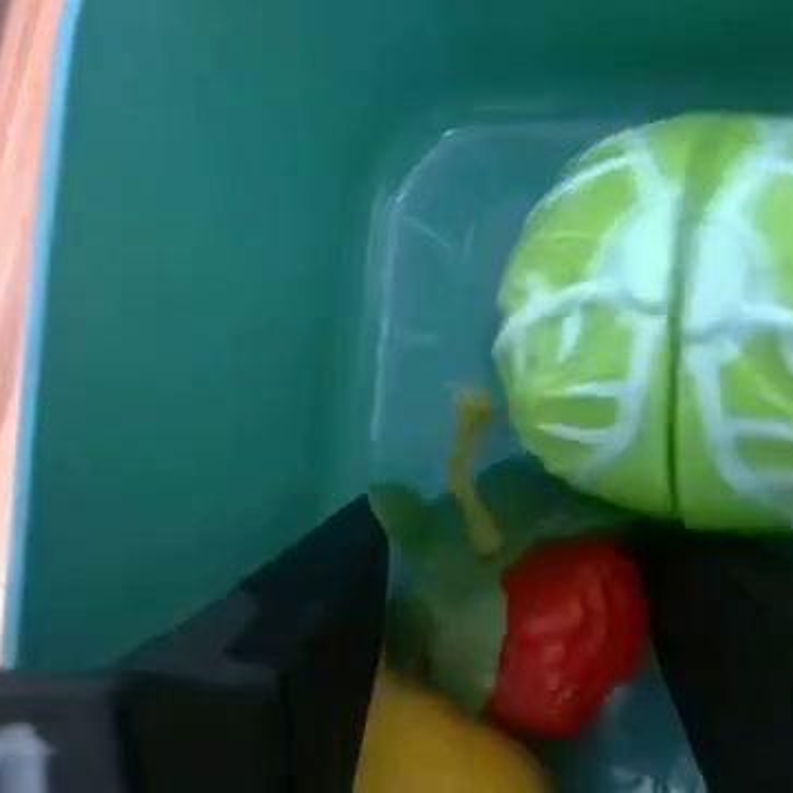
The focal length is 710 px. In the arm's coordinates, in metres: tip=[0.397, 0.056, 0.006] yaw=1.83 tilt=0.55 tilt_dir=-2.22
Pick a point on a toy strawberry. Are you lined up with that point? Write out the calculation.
Toy strawberry: at (518, 609)
Where the gripper would land: (509, 521)
Offset right in the image: about 0.007 m
Offset up in the image: about -0.009 m
Image right, in the arm's axes = (cos(yaw), sin(yaw)) = (cos(1.83), sin(1.83)) = (-0.256, 0.967)
Image up, in the arm's axes = (-sin(yaw), cos(yaw)) = (-0.967, -0.256)
Move = offset right * image right + offset up * image up = 0.007 * (-0.256, 0.967) + (-0.009) * (-0.967, -0.256) = (0.007, 0.009) m
Target = tip + move = (0.397, 0.056) + (0.007, 0.009) = (0.404, 0.065) m
Length of the move = sqrt(0.007^2 + 0.009^2) = 0.011 m
Lined up (within 0.02 m)? 0.011 < 0.02, so yes
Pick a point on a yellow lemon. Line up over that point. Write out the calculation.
Yellow lemon: at (430, 752)
Where the gripper would land: (509, 521)
Offset right in the image: about -0.002 m
Offset up in the image: about -0.024 m
Image right, in the arm's axes = (cos(yaw), sin(yaw)) = (cos(1.83), sin(1.83)) = (-0.256, 0.967)
Image up, in the arm's axes = (-sin(yaw), cos(yaw)) = (-0.967, -0.256)
Move = offset right * image right + offset up * image up = -0.002 * (-0.256, 0.967) + (-0.024) * (-0.967, -0.256) = (0.024, 0.004) m
Target = tip + move = (0.397, 0.056) + (0.024, 0.004) = (0.421, 0.060) m
Length of the move = sqrt(0.024^2 + 0.004^2) = 0.024 m
Lined up before the move (within 0.02 m)? 0.024 >= 0.02, so no
